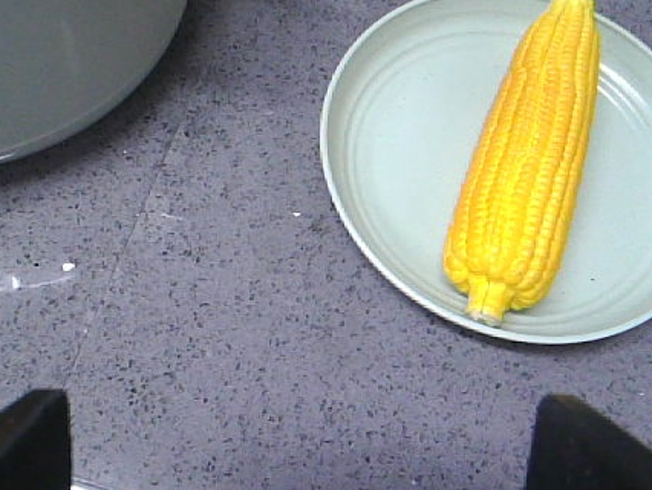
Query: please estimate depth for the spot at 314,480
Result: 32.2 cm, roughly.
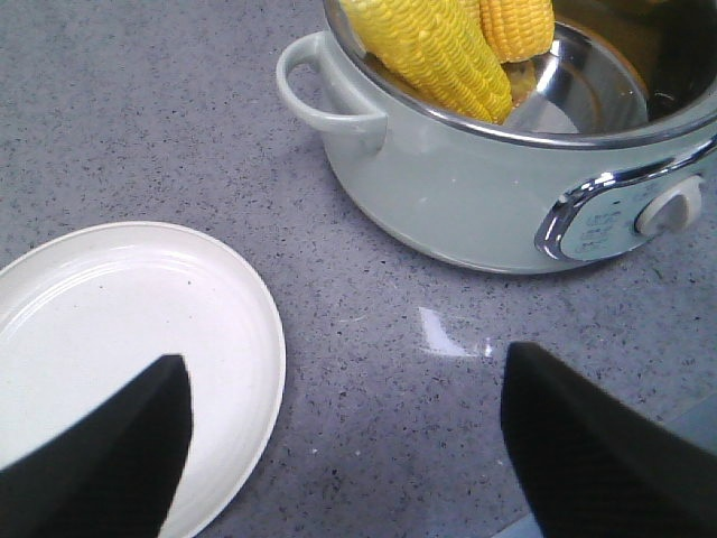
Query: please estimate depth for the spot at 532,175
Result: 25.9 cm, roughly.
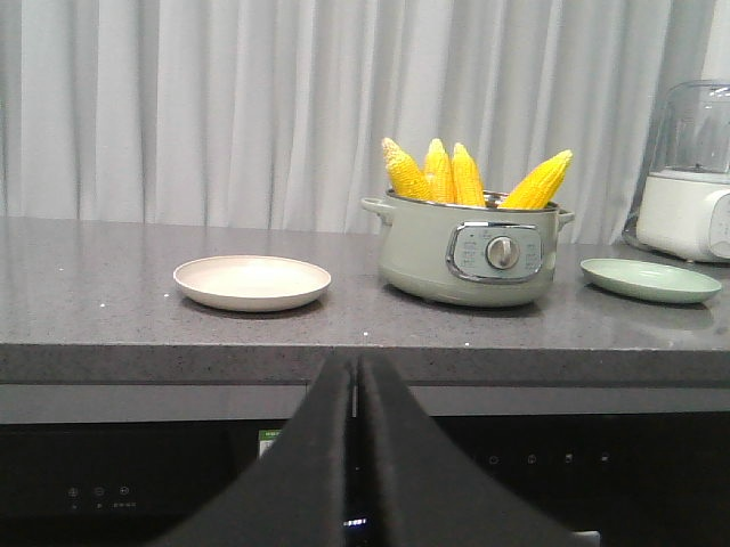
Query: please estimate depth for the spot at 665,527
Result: 70.6 cm, roughly.
